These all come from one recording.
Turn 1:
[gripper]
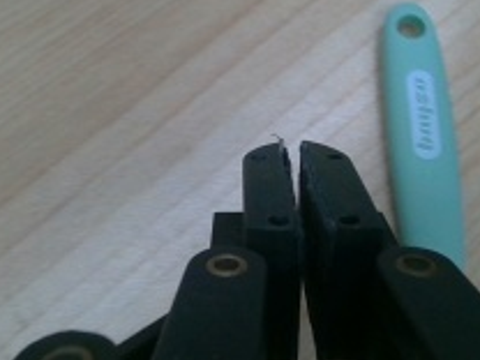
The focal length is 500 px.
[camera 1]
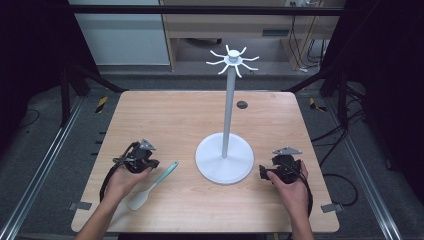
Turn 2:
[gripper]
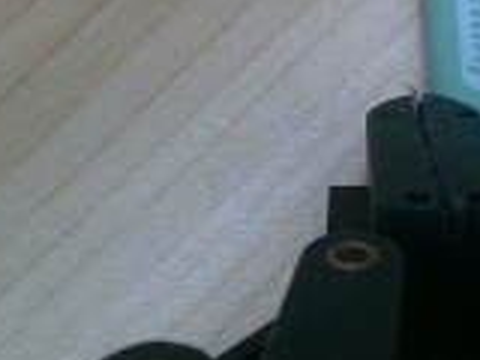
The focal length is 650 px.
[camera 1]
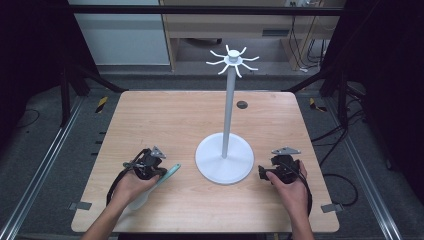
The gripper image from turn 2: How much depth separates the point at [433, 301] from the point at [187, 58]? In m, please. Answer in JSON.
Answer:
{"estimate_m": 0.040}
